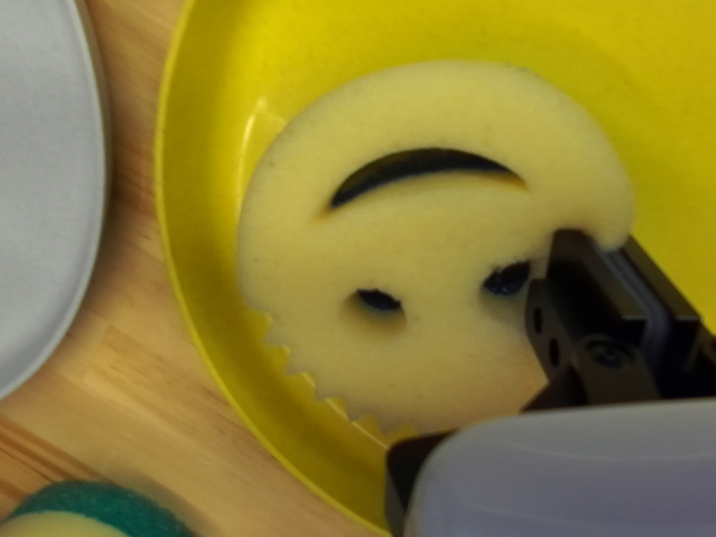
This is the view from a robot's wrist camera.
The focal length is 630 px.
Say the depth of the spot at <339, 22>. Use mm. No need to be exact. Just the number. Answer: 177
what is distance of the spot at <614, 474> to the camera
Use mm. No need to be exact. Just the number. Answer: 70
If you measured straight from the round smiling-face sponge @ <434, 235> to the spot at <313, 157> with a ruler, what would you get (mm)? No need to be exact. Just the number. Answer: 35
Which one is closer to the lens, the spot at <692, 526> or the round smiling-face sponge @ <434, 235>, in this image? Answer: spot at <692, 526>
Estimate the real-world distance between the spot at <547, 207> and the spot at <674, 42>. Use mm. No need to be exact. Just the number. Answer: 61
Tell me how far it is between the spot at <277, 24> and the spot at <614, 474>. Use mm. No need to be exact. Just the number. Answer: 152
